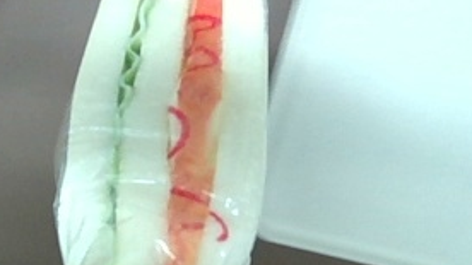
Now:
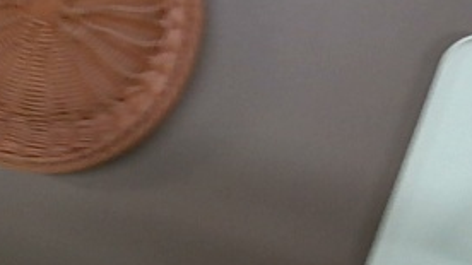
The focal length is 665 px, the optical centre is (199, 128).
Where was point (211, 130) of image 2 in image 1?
[26, 30]
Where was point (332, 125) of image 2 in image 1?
hidden
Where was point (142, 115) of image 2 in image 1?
out of view
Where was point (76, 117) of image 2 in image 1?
out of view
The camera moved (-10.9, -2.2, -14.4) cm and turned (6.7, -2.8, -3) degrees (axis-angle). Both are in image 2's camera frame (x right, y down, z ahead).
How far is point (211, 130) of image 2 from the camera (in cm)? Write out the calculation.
Match in image 1: (26, 30)
Lens distortion: small
Without the rotation = (26, 30) rotated by (-6.7, 2.8, 3) degrees = (65, 101)
Parallax in x = 65 - 211 = -146 px
Pixels from centre = 65 - 199 = -134 px
Depth = (focal length * move right - pixels from centre * move ahead) / parallax = (665 * (-10.9) - (-134) * (-14.4)) / (-146) = (-7248.5 - 1929.6) / (-146) = -9178.1 / (-146) = 62.9 cm
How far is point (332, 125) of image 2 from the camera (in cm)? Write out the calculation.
Match in image 1: hidden, so can't triangulate
Depth ~ 61.4 cm
